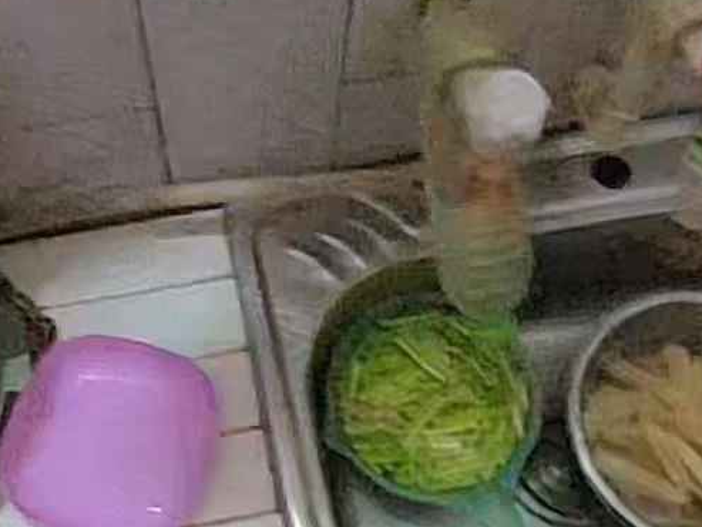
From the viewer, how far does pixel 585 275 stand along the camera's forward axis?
29.78 inches

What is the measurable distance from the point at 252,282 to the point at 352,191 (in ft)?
0.336

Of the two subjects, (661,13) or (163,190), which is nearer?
(661,13)

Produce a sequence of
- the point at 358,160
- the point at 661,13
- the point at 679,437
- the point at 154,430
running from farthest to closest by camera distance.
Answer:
the point at 679,437, the point at 358,160, the point at 154,430, the point at 661,13

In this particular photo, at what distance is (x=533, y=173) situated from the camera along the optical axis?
0.777 meters

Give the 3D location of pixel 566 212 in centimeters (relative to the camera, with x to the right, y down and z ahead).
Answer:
(16.5, -3.8, 75.4)

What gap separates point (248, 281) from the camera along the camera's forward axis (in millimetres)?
716

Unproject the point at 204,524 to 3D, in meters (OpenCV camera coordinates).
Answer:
(-0.100, 0.179, 0.632)

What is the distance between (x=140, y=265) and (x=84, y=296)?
48mm

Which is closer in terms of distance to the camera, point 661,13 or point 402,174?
point 661,13

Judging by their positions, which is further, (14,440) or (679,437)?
(679,437)

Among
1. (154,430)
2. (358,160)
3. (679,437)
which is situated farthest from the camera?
(679,437)

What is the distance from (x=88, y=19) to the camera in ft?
2.057

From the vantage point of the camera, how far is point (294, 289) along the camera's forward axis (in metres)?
0.711

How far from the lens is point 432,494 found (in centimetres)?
73.7

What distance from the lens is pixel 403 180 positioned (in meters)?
0.718

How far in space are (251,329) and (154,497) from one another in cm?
14.0

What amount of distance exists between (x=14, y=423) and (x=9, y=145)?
19.0cm

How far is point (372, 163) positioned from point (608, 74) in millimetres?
178

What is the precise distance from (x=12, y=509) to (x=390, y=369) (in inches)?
12.15

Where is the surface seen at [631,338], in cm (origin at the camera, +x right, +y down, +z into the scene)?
(23.5, 6.4, 81.7)

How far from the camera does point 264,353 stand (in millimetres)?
680

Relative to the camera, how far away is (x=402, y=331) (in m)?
0.771
